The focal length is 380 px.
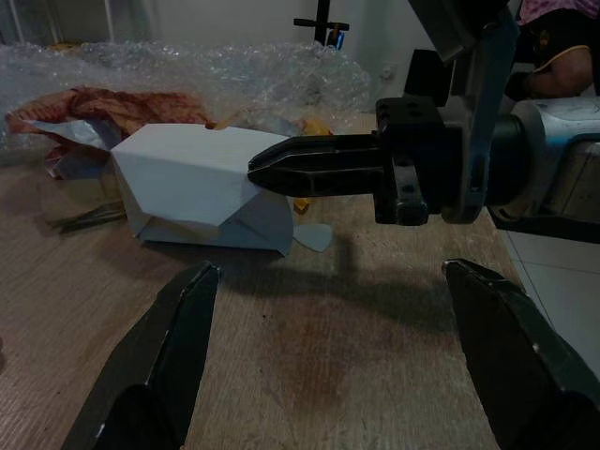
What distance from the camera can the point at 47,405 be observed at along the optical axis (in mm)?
163

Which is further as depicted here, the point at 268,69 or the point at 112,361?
the point at 268,69

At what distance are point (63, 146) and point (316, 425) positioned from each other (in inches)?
10.10

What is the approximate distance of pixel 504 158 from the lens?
0.19m

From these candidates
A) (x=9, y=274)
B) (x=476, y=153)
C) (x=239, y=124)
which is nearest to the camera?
(x=476, y=153)

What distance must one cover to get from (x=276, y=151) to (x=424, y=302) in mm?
126

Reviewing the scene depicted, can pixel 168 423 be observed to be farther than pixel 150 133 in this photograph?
No

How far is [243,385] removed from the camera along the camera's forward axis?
0.18 m

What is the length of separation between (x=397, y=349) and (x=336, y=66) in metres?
0.21

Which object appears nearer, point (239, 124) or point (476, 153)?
point (476, 153)

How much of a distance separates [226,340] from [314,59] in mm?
211

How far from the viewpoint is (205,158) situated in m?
0.22

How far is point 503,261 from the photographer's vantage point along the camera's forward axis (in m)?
0.27

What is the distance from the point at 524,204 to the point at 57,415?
0.24m

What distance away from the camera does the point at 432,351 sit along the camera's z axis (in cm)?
20.3

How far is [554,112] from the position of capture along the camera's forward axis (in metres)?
0.18

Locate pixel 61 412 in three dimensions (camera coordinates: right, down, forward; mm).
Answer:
(-103, 79, 161)

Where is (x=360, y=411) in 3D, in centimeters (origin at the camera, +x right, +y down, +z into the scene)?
(2.5, 8.4, 17.3)

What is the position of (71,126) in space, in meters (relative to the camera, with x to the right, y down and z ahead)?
(-0.156, -0.066, 0.255)

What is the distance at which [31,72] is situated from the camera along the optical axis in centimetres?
30.9

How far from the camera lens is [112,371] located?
6.6 centimetres

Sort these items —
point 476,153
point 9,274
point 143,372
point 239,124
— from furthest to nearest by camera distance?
point 239,124, point 9,274, point 476,153, point 143,372

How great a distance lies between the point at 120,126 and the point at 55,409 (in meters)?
0.18
